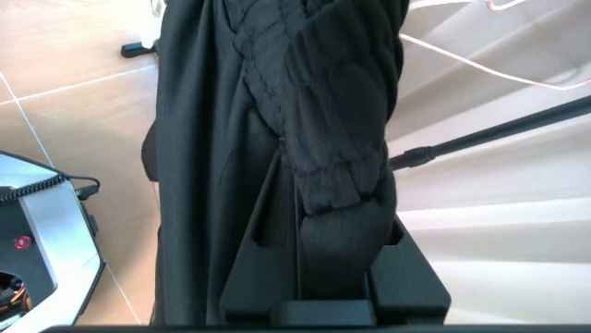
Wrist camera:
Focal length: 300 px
| distance camera to the surface at (440, 166) | 794 millimeters |
| camera depth of the surface at (512, 198) | 681 millimeters |
| the surface at (480, 215) distance to camera | 760 millimeters |
| nearer to lens (the surface at (104, 129) / the surface at (487, 45)) | the surface at (487, 45) |
| more remote of the surface at (411, 97) and the surface at (572, 149) | the surface at (411, 97) |
| 3D distance between the surface at (572, 149) and the surface at (440, 166) | 275 millimeters |
| the surface at (104, 129) → the surface at (411, 97) length | 986 millimeters |
